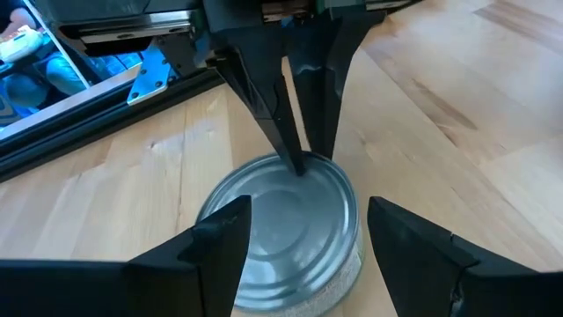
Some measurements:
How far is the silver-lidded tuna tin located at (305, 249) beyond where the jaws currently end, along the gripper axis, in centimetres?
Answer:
1.7
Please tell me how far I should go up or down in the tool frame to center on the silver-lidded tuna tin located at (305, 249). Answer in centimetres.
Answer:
down by 3.0
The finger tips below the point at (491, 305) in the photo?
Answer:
no
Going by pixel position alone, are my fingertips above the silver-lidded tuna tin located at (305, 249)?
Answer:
yes
